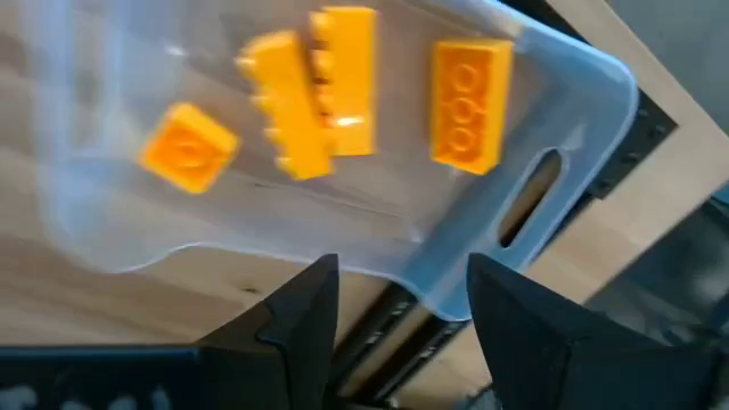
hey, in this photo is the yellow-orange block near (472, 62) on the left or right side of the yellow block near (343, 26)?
Right.
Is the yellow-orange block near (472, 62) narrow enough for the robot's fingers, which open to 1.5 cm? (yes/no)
No.
